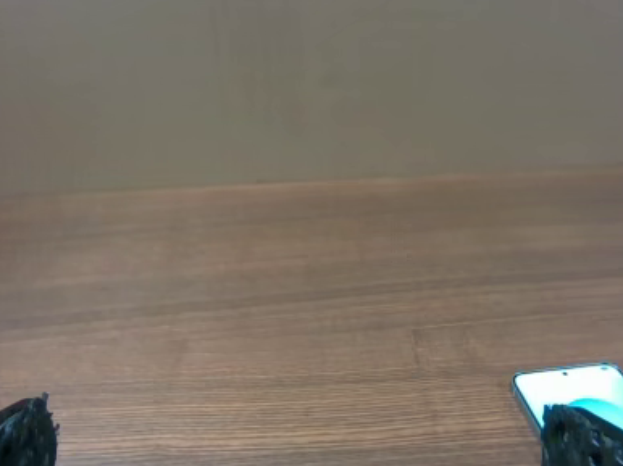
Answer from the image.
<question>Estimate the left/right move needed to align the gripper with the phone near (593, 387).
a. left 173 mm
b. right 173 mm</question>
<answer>b</answer>
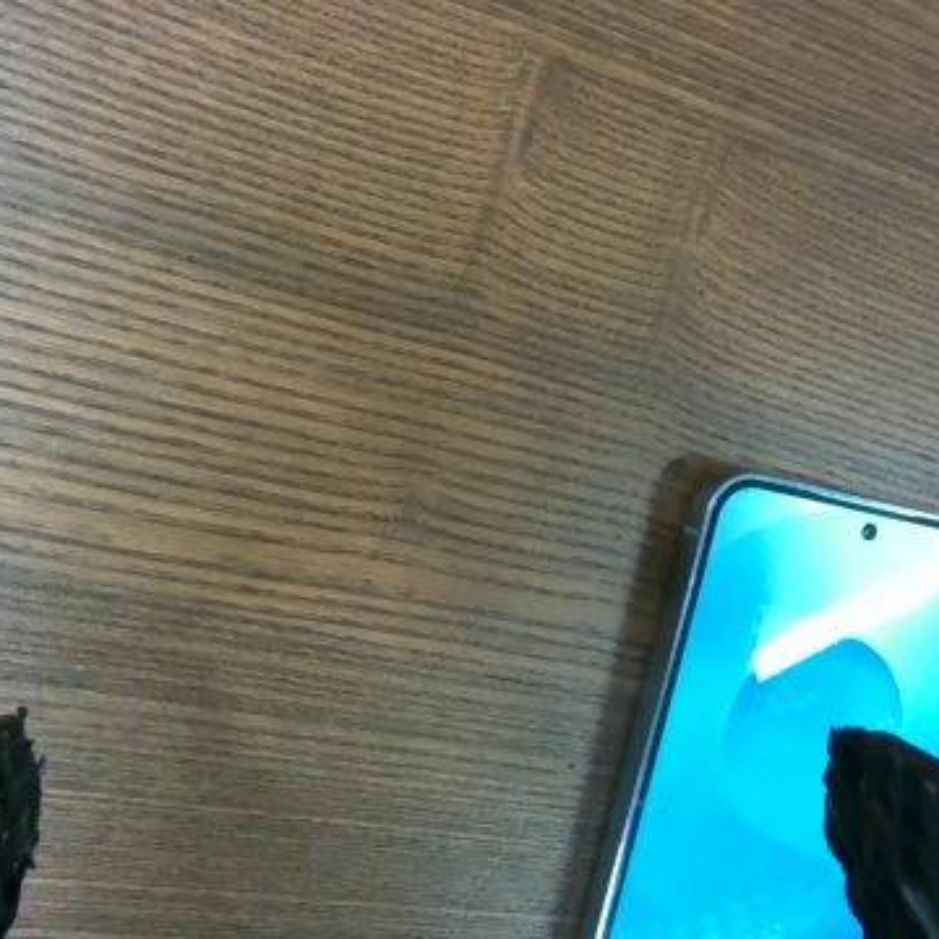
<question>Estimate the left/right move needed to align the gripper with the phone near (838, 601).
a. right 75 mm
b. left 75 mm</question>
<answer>a</answer>
